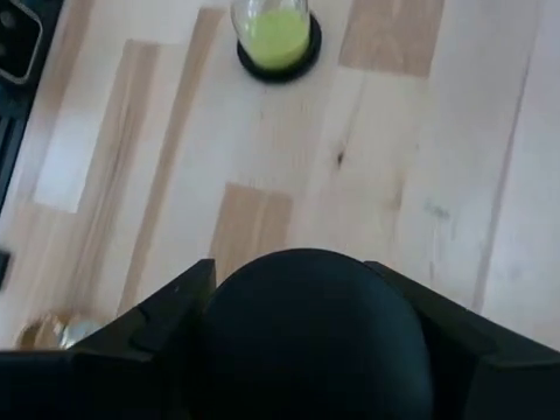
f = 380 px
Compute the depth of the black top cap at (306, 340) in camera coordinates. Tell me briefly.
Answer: The depth is 7.0 cm.
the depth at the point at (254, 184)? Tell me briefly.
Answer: It's about 20.4 cm away.
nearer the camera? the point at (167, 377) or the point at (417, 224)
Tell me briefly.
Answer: The point at (167, 377) sits closer.
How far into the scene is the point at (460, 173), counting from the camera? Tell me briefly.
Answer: It's 18.8 cm away.
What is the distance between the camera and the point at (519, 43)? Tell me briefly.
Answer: Close to 19.2 cm.
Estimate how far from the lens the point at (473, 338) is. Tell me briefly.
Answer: Close to 6.6 cm.
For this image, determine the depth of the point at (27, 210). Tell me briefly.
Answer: Close to 22.5 cm.
